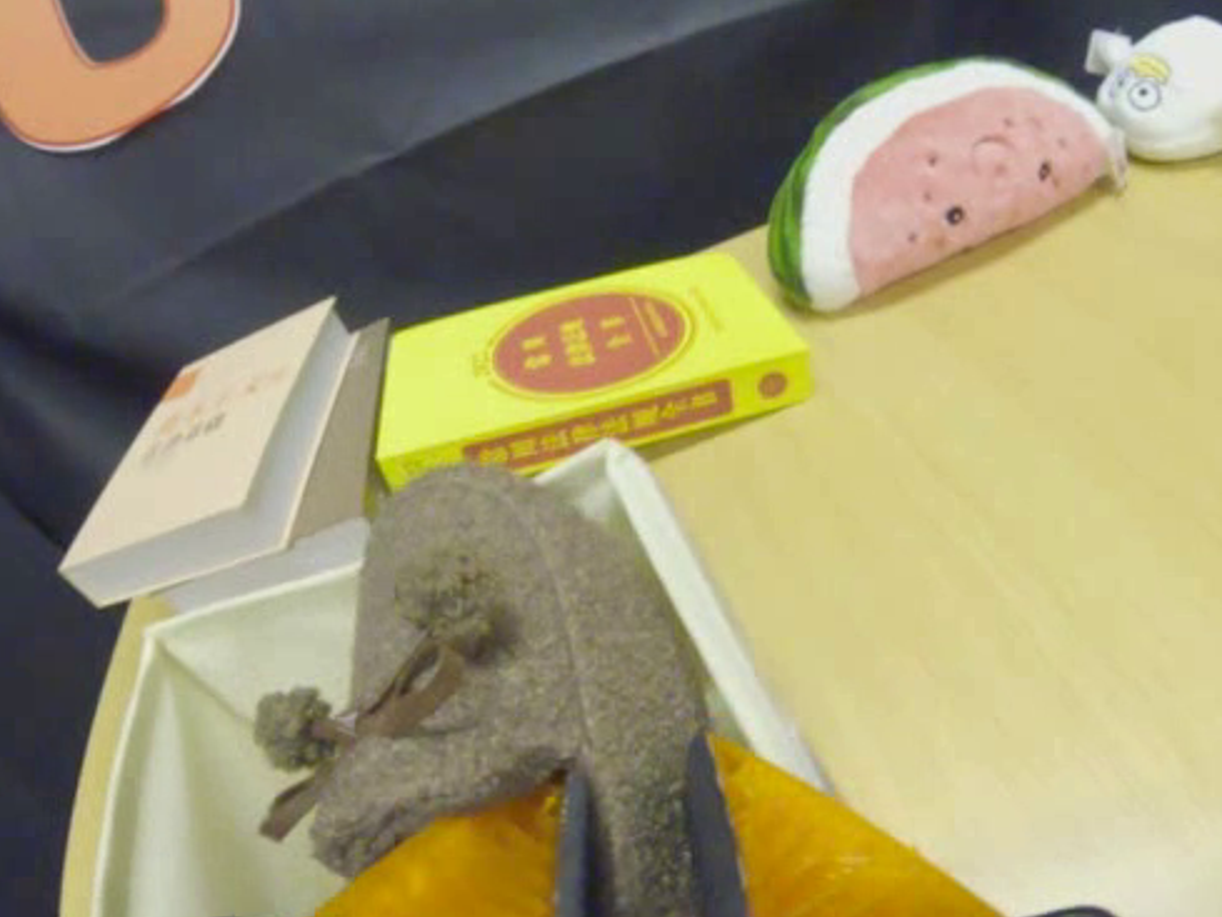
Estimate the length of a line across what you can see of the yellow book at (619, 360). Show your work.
Real size ≈ 26.8 cm
Edges: (381, 420), (786, 318)
Size in pixels = √((786 − 381)² + (420 − 318)²) = 418 px
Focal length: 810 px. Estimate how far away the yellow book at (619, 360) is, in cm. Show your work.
Depth = focal length × real size ÷ size in pixels = 810 × 26.8 ÷ 418 = 51.9 cm
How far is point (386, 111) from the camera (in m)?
0.69
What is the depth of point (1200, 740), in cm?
24.0
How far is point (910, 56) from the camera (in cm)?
78.7
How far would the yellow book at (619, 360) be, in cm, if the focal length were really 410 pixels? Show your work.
Depth = focal length × real size ÷ size in pixels = 410 × 26.8 ÷ 418 = 26.3 cm
